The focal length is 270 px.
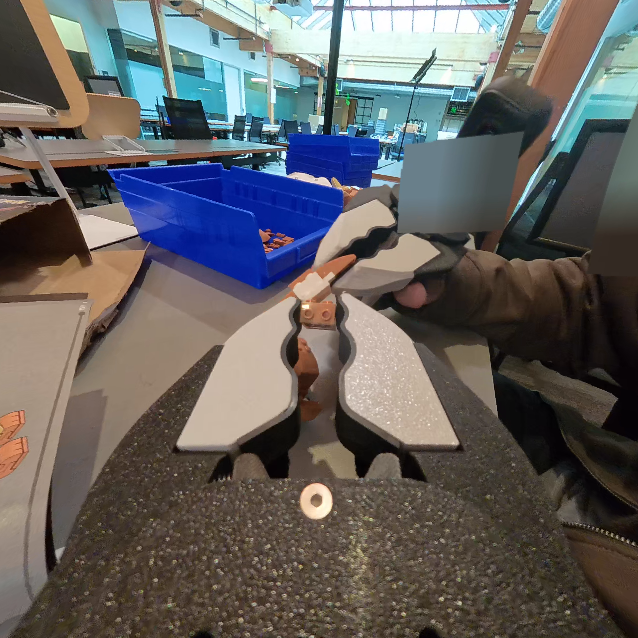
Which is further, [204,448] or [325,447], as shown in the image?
[325,447]

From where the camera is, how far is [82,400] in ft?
0.667

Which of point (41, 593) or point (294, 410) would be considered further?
point (294, 410)

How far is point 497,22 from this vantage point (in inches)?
178.04

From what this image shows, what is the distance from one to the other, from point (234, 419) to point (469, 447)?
57 mm

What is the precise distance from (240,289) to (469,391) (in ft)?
1.046

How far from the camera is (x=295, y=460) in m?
0.183

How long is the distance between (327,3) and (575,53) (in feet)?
20.072

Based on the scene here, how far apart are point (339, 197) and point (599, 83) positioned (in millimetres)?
5454

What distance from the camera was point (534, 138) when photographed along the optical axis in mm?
166

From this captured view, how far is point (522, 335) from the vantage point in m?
0.315

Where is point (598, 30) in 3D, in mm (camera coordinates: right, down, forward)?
(1147, -1181, 1096)

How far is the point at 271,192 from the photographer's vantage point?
1.642ft

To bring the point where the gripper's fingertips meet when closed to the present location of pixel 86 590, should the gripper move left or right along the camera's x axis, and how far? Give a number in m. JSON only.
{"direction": "left", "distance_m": 0.034}

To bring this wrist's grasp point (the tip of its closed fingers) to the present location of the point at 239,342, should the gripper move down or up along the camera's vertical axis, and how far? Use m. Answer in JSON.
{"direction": "down", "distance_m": 0.018}

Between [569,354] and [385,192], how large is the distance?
0.991 ft

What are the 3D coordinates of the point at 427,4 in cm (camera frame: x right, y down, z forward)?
(192.1, -557.4, 473.9)

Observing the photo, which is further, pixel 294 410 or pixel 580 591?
pixel 294 410

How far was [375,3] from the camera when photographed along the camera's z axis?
4.842 m

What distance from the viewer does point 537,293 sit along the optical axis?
297mm

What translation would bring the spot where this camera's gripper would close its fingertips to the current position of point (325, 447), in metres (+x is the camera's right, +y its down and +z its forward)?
(0.006, 0.102, 0.048)

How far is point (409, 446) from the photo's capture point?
0.063 metres

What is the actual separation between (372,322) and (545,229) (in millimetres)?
971

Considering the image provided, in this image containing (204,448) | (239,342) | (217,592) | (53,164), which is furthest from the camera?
(53,164)

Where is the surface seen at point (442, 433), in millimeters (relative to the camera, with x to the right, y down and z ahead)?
(30, 28, 66)

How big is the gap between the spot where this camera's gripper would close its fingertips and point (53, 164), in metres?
1.841

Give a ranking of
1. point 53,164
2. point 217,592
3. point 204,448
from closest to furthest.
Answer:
point 217,592, point 204,448, point 53,164
